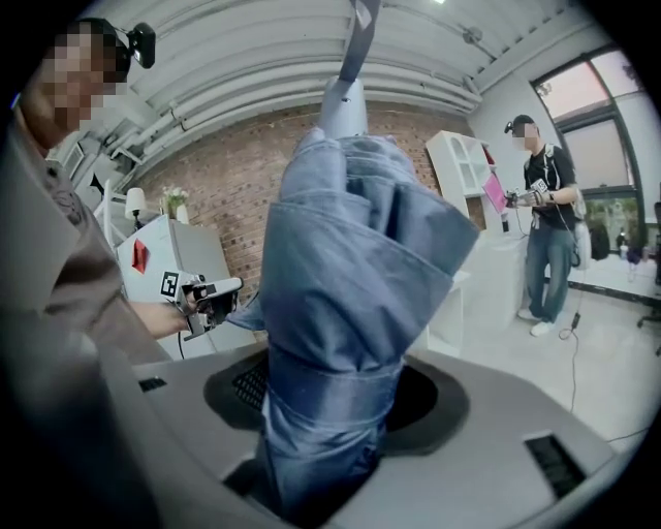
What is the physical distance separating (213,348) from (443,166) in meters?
2.293

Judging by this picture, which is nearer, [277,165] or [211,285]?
[211,285]

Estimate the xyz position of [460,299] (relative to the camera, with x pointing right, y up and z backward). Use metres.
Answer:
(0.851, -0.229, -0.872)

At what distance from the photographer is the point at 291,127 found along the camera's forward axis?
112.8cm

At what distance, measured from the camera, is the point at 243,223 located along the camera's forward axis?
1.162 meters

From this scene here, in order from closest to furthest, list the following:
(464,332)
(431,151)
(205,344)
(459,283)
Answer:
(205,344)
(459,283)
(464,332)
(431,151)

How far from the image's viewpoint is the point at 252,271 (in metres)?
1.210

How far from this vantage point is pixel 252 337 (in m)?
1.168

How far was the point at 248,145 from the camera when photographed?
1.090 m

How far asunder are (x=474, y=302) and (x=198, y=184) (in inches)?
103.98

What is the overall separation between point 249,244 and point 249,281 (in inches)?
12.23

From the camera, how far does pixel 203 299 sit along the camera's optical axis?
268 mm

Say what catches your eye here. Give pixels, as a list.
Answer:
- umbrella (341, 309)

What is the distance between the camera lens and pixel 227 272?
1.108 m

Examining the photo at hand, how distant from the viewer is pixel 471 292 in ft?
3.440

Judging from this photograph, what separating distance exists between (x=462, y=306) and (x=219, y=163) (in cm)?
225.7

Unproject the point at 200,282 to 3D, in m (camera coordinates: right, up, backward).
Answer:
(-0.309, -0.041, -0.298)

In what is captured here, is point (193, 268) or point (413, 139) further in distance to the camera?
point (413, 139)
